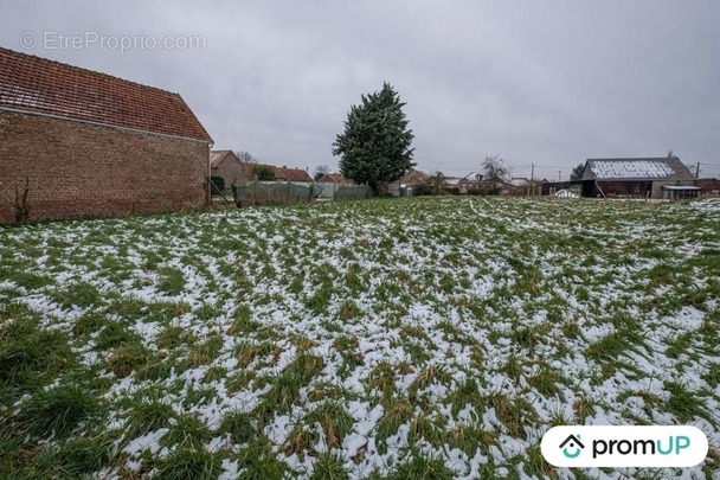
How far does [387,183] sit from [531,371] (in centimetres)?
2681

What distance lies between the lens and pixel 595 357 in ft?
12.4

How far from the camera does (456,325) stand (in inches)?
178

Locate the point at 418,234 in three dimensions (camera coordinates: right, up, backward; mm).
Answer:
(1496, 151, -8133)

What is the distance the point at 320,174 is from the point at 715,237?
6706 cm

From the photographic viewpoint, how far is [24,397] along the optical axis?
3053 millimetres

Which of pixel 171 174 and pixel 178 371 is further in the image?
pixel 171 174

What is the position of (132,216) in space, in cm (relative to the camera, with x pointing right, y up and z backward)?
(-897, 93, -1254)

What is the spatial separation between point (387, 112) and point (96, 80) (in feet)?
65.5

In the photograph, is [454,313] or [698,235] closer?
[454,313]

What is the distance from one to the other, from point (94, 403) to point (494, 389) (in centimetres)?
387

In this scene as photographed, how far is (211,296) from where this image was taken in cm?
506

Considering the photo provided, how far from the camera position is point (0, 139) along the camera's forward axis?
10289mm

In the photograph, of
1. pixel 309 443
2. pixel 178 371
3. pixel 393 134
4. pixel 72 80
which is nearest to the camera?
pixel 309 443

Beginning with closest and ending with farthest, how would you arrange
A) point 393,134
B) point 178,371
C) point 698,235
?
point 178,371
point 698,235
point 393,134

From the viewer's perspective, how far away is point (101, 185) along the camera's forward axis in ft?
40.9

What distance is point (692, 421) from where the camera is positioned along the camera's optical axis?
2.95m

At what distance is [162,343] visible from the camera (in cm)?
391

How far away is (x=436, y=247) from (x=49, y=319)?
673cm

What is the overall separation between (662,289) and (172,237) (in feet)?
33.0

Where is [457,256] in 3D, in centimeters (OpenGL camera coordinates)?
(210, -36, -684)

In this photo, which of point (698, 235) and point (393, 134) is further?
point (393, 134)

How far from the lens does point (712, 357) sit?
12.2 ft
